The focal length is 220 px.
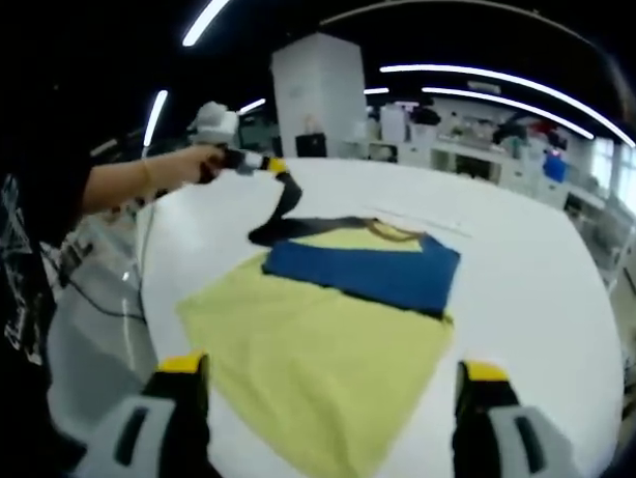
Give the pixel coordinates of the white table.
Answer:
(526, 291)

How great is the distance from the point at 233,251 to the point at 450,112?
6961 millimetres

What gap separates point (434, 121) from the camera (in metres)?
3.506

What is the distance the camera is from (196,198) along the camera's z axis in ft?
3.282

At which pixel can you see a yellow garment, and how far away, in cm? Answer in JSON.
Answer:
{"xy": [319, 348], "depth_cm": 22.7}

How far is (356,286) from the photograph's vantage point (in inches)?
12.01

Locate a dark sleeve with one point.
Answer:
(283, 211)

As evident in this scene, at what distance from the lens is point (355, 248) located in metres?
0.399

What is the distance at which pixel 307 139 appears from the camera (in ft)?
8.872

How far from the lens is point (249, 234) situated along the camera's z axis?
514mm

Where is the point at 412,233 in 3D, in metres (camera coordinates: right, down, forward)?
(0.197, -0.013, 0.423)

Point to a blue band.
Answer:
(366, 273)

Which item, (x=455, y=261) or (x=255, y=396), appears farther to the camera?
(x=455, y=261)

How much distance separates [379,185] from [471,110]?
255.20 inches

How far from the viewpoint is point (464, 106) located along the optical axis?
14.226 feet

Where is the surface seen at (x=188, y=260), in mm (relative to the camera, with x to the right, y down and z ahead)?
(-311, 45, 452)

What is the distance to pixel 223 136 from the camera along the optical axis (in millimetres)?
304

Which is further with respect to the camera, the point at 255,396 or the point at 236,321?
the point at 236,321

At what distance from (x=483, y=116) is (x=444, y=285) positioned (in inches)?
271.13

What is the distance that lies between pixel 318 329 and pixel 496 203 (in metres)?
0.720

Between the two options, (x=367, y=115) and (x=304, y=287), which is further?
(x=367, y=115)
